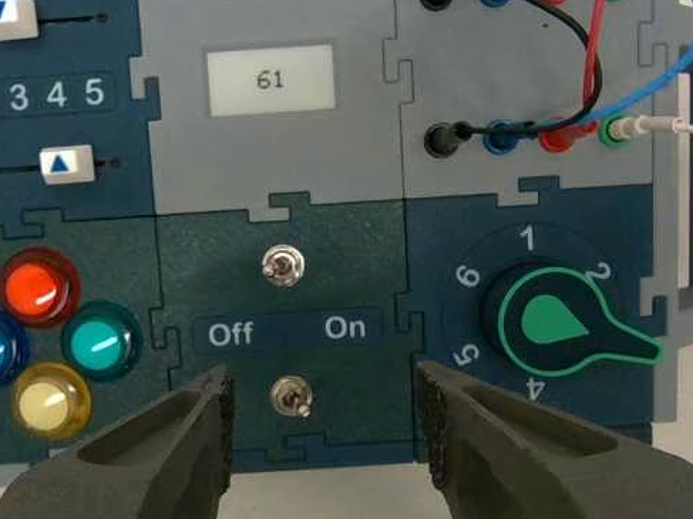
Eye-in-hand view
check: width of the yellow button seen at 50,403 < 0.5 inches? no
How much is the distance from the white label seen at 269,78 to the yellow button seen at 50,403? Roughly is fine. 6 inches
